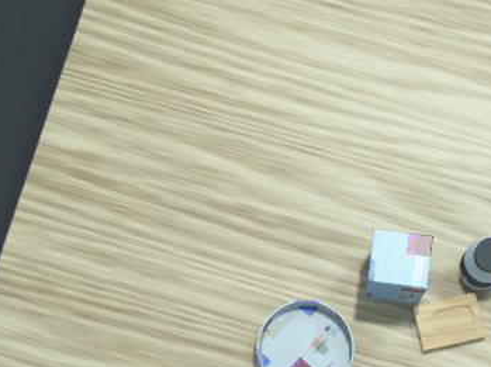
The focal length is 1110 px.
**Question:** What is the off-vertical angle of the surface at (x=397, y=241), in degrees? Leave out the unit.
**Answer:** 90

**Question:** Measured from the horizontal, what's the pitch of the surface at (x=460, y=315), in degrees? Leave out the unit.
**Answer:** 1

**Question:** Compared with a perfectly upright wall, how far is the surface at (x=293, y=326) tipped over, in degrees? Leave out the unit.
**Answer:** 90

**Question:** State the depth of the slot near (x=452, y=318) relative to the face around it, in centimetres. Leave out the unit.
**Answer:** 0.4

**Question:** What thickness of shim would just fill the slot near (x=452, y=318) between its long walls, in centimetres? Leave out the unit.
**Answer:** 2.2

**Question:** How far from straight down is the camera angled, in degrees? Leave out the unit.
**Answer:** 13

